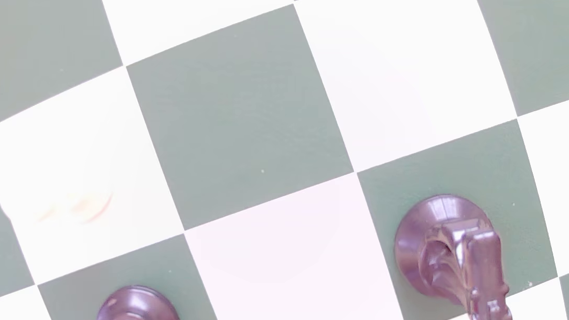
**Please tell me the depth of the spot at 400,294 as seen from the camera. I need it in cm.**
13.5

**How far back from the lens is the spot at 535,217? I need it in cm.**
13.3

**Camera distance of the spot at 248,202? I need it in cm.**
13.4

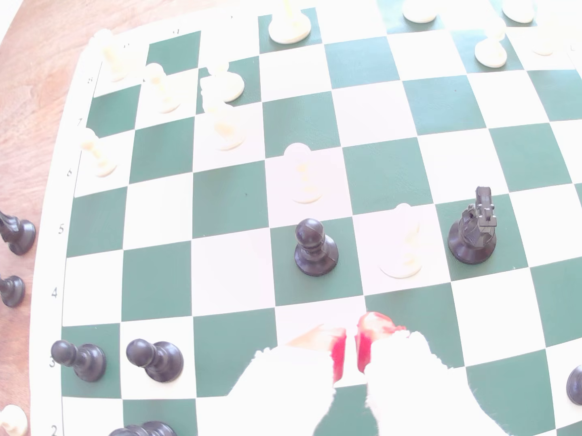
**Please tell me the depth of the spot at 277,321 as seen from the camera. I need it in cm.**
20.3

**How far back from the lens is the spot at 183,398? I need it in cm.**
19.7

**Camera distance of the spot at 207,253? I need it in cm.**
22.0

